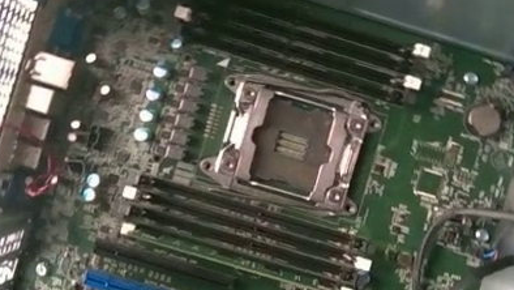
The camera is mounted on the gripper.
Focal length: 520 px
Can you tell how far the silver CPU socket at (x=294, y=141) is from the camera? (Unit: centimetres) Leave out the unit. 32.9
